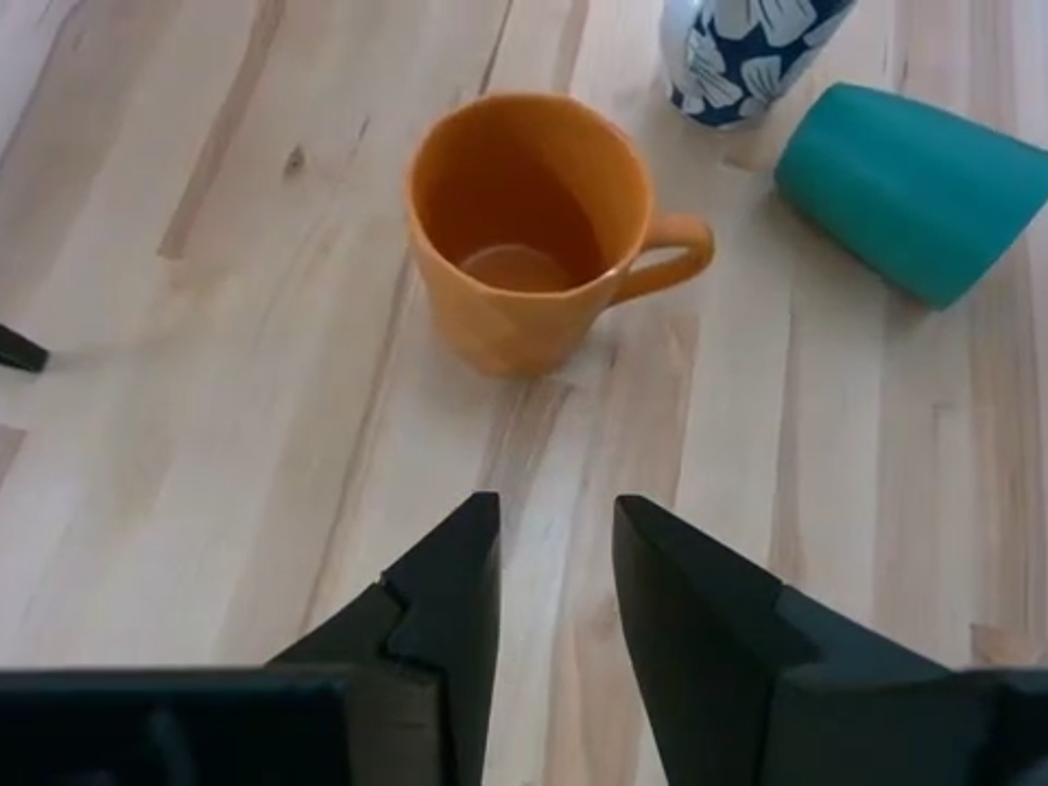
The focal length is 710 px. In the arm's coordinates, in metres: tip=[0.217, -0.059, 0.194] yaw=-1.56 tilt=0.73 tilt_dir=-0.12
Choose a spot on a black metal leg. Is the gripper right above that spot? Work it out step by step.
Black metal leg: at (16, 352)
Spot straight below the gripper: (467, 621)
Error right in the picture ≈ -0.195 m
Error up in the picture ≈ 0.106 m
Picture right, in the arm's axes = (cos(yaw), sin(yaw)) = (cos(-1.56), sin(-1.56)) = (0.011, -1.000)
Picture up, in the arm's axes = (-sin(yaw), cos(yaw)) = (1.000, 0.011)
Move = error right × picture right + error up × picture up = -0.195 × (0.011, -1.000) + 0.106 × (1.000, 0.011) = (0.104, 0.196) m
Target = tip + move = (0.217, -0.059) + (0.104, 0.196) = (0.321, 0.137) m
Distance to move = √(0.104² + 0.196²) = 0.222 m
Lined up (within 0.02 m)? 0.222 ≥ 0.02, so no
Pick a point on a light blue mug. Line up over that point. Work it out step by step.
Light blue mug: at (743, 44)
Spot straight below the gripper: (467, 621)
Error right in the picture ≈ 0.117 m
Error up in the picture ≈ 0.244 m
Picture right, in the arm's axes = (cos(yaw), sin(yaw)) = (cos(-1.56), sin(-1.56)) = (0.011, -1.000)
Picture up, in the arm's axes = (-sin(yaw), cos(yaw)) = (1.000, 0.011)
Move = error right × picture right + error up × picture up = 0.117 × (0.011, -1.000) + 0.244 × (1.000, 0.011) = (0.245, -0.114) m
Target = tip + move = (0.217, -0.059) + (0.245, -0.114) = (0.462, -0.173) m
Distance to move = √(0.245² + (-0.114)²) = 0.270 m
Lined up before the move (within 0.02 m)? 0.270 ≥ 0.02, so no
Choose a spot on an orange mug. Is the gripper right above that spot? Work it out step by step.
Orange mug: at (529, 193)
Spot straight below the gripper: (467, 621)
Error right in the picture ≈ 0.021 m
Error up in the picture ≈ 0.173 m
Picture right, in the arm's axes = (cos(yaw), sin(yaw)) = (cos(-1.56), sin(-1.56)) = (0.011, -1.000)
Picture up, in the arm's axes = (-sin(yaw), cos(yaw)) = (1.000, 0.011)
Move = error right × picture right + error up × picture up = 0.021 × (0.011, -1.000) + 0.173 × (1.000, 0.011) = (0.173, -0.019) m
Target = tip + move = (0.217, -0.059) + (0.173, -0.019) = (0.390, -0.078) m
Distance to move = √(0.173² + (-0.019)²) = 0.174 m
Lined up (within 0.02 m)? 0.174 ≥ 0.02, so no
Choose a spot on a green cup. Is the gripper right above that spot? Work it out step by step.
Green cup: at (922, 186)
Spot straight below the gripper: (467, 621)
Error right in the picture ≈ 0.183 m
Error up in the picture ≈ 0.168 m
Picture right, in the arm's axes = (cos(yaw), sin(yaw)) = (cos(-1.56), sin(-1.56)) = (0.011, -1.000)
Picture up, in the arm's axes = (-sin(yaw), cos(yaw)) = (1.000, 0.011)
Move = error right × picture right + error up × picture up = 0.183 × (0.011, -1.000) + 0.168 × (1.000, 0.011) = (0.170, -0.181) m
Target = tip + move = (0.217, -0.059) + (0.170, -0.181) = (0.387, -0.240) m
Distance to move = √(0.170² + (-0.181)²) = 0.248 m
Lined up (within 0.02 m)? 0.248 ≥ 0.02, so no
